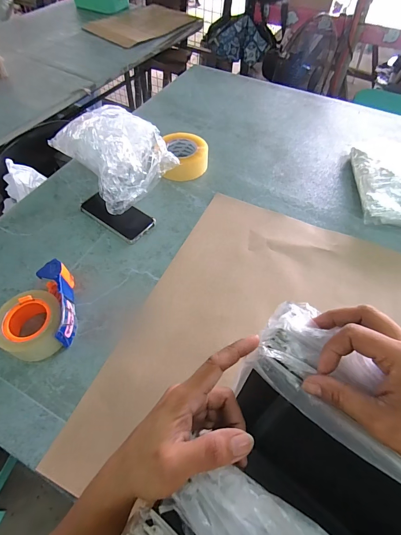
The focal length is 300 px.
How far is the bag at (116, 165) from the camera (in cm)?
71.8
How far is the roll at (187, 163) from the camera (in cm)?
75.8
